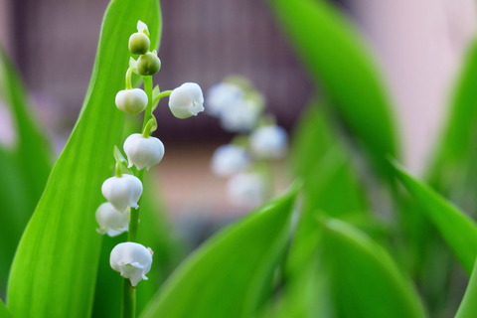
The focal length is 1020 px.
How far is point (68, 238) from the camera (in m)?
0.198
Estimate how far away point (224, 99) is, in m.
0.348
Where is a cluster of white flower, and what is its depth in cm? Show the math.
Location: (138, 154)
Edge pixels: (120, 273), (146, 27)
Size in the image = √((146 − 120)² + (273 − 27)²) = 247 px
Physical size ≈ 4.4 cm
Depth = focal length × physical size ÷ size in the image = 1020 × 4.4 ÷ 247 = 18.2 cm
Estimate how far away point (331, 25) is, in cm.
33.3
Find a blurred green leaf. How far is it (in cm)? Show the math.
Location: (321, 181)
Edge pixels: (301, 270), (325, 109)
Size in the image = √((325 − 301)² + (270 − 109)²) = 163 px
Physical size ≈ 5.3 cm
Depth = focal length × physical size ÷ size in the image = 1020 × 5.3 ÷ 163 = 33.2 cm
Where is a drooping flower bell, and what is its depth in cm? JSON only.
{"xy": [131, 260], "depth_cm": 18.1}
